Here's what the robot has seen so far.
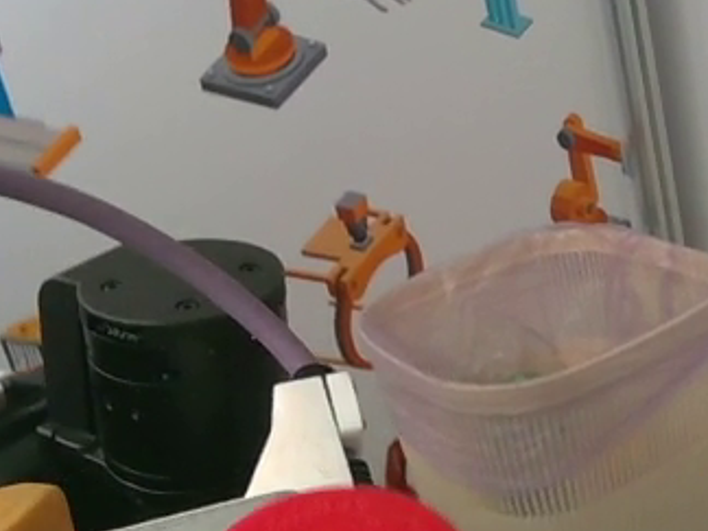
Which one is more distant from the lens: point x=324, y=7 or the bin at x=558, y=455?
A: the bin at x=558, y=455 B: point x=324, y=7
B

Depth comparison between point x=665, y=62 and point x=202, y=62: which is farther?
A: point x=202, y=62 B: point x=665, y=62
B

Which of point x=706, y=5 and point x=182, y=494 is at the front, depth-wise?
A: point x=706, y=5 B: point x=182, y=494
B

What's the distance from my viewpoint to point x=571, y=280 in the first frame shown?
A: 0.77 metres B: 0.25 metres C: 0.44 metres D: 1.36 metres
A

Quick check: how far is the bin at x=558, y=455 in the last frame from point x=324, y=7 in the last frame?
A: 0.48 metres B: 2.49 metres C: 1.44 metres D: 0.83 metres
A

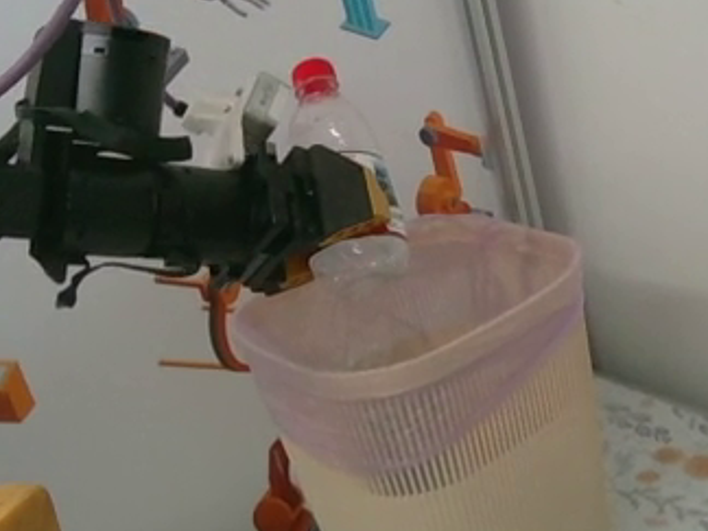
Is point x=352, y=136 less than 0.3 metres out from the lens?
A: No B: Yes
A

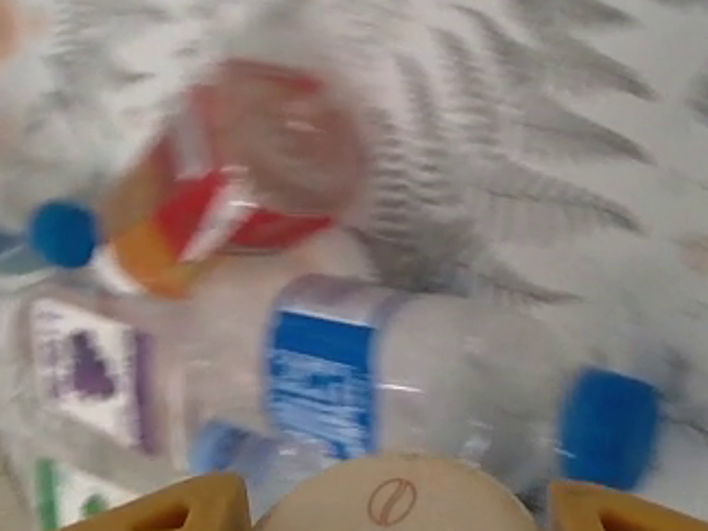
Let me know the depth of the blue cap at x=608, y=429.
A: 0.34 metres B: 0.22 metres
B

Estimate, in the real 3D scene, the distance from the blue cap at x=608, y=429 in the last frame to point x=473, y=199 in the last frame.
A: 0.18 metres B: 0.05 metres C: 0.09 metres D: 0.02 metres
C

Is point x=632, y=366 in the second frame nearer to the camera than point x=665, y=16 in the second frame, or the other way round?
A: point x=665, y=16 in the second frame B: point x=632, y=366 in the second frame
A

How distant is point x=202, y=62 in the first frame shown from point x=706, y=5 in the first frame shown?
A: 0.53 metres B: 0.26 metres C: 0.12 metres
A

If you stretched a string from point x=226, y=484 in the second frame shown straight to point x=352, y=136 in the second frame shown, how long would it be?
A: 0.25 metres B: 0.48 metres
B

